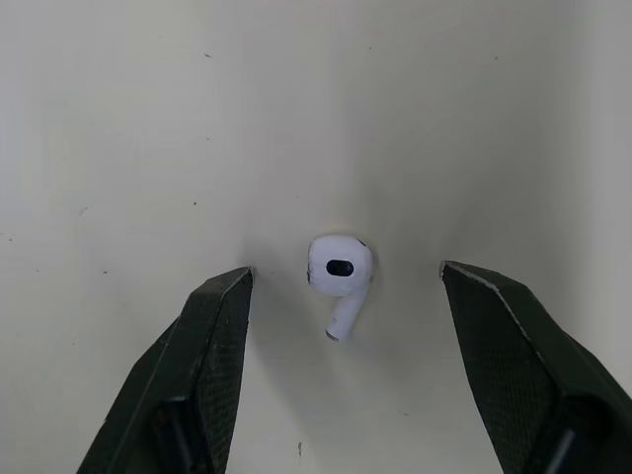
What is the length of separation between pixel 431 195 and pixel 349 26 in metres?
0.043

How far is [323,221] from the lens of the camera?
9.7 cm

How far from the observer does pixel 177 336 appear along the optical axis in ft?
0.225

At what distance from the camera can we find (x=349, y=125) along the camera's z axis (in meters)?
0.089

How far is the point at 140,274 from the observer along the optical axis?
0.104 metres

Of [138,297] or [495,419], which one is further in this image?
[138,297]

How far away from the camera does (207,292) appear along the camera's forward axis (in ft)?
0.277

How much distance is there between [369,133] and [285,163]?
0.021 metres

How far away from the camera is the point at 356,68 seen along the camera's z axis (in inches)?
3.34

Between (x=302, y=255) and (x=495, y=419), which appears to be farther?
(x=302, y=255)

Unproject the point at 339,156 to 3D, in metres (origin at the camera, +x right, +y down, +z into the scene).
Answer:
(0.005, -0.020, 0.092)

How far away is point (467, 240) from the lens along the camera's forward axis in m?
0.099

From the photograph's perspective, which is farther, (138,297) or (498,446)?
(138,297)

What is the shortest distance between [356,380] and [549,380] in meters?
0.063

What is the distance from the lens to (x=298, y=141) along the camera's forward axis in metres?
0.091

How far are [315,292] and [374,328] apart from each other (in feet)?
0.066

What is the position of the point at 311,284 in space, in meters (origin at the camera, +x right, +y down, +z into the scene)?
(-0.002, 0.012, 0.100)
